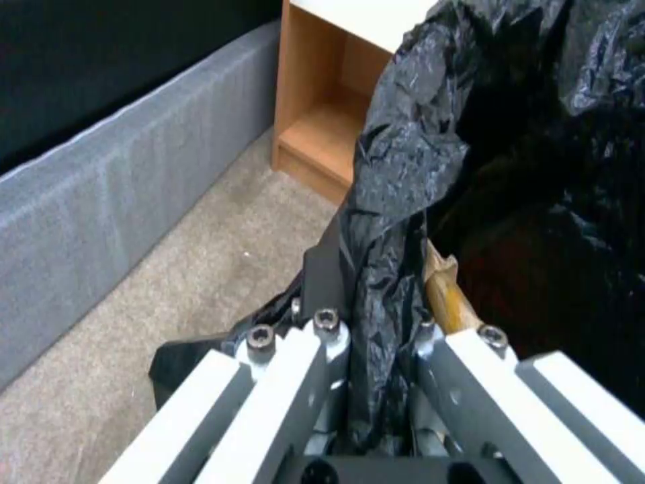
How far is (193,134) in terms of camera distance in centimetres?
55.9

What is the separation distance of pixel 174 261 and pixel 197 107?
198mm

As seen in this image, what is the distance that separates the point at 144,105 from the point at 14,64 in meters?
0.154

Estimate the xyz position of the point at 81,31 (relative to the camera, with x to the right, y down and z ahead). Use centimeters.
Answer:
(-28.1, -18.2, 37.5)

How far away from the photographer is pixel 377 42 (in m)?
0.510

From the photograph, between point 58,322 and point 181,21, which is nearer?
point 58,322

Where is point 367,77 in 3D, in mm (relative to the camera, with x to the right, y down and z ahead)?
(115, -320, 856)

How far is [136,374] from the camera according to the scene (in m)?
0.444

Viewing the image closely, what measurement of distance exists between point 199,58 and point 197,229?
0.731ft

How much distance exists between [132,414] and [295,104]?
52.0cm

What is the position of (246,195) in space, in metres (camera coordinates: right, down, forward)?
(-0.156, -0.070, 0.671)

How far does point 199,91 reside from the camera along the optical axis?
21.33 inches

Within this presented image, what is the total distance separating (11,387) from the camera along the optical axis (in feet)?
1.338

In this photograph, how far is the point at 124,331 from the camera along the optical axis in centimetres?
47.4

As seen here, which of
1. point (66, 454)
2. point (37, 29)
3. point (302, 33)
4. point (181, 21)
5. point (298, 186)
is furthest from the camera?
point (298, 186)

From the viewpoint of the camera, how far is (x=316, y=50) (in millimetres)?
701

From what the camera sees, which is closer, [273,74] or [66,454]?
[66,454]

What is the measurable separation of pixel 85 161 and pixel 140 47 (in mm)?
142

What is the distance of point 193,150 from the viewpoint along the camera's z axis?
1.877ft

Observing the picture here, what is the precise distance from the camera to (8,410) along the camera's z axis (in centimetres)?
39.5

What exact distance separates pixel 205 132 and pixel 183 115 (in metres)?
0.064

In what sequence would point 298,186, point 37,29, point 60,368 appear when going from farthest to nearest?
point 298,186
point 60,368
point 37,29

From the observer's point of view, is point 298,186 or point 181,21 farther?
point 298,186
